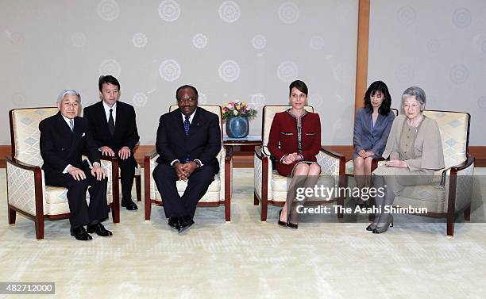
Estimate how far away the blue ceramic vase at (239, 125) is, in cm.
589.5
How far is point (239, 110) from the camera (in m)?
5.930
